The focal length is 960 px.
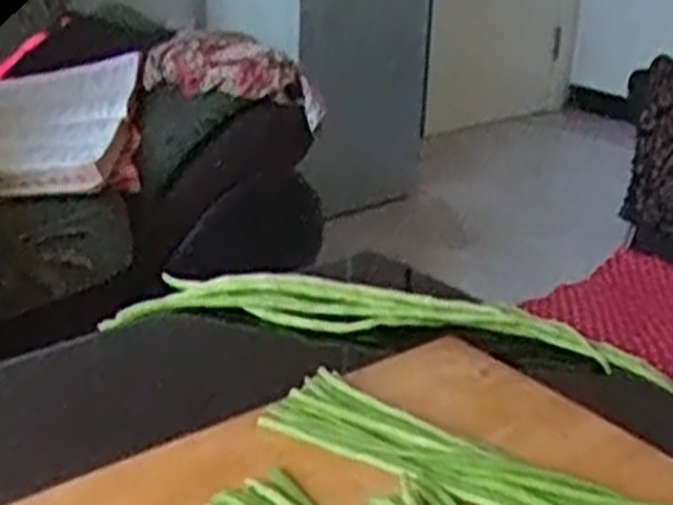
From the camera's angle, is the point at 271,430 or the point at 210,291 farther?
the point at 210,291

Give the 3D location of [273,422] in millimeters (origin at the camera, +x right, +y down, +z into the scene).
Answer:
(-46, 123, 692)

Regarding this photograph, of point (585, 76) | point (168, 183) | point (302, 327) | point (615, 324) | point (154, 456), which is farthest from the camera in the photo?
point (585, 76)

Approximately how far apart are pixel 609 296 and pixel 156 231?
635mm

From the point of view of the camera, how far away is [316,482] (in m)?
0.62

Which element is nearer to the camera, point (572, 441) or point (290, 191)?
point (572, 441)

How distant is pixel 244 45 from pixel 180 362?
2.022ft

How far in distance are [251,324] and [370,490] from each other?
312 mm

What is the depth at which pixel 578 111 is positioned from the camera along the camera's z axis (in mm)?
2712

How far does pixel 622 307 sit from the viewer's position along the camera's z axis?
1235 mm

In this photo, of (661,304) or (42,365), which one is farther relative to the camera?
(661,304)

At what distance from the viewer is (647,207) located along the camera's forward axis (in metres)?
1.34

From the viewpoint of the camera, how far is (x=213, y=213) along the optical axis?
4.511 feet

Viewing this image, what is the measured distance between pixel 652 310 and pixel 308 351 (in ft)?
1.80

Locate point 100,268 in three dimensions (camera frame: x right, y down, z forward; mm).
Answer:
(-309, 21, 1251)

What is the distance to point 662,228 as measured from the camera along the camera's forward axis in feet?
4.53

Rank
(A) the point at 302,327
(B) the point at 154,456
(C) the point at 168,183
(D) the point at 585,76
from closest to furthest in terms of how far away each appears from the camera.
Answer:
(B) the point at 154,456 < (A) the point at 302,327 < (C) the point at 168,183 < (D) the point at 585,76

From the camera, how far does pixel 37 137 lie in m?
1.30

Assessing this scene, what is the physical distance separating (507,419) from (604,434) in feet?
0.23

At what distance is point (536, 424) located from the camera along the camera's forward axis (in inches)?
28.55

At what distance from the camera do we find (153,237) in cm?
137.9

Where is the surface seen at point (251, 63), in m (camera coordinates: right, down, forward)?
(-0.121, -0.269, 1.360)

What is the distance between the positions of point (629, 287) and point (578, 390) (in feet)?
1.53
